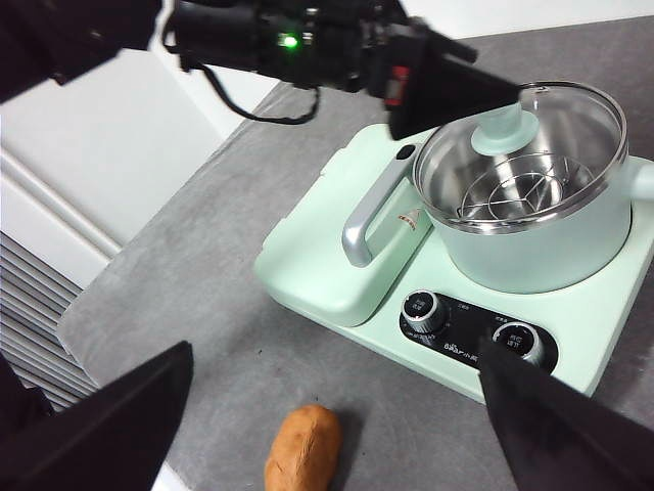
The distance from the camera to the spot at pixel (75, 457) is 7.6 cm.
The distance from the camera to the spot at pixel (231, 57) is 29.7 cm.
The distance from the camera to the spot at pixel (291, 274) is 48.0 cm.
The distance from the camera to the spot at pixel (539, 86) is 37.7 cm.
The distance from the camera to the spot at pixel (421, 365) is 38.5 cm.
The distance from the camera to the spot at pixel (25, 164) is 129.0 cm.
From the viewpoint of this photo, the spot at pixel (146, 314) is 71.8 cm away.
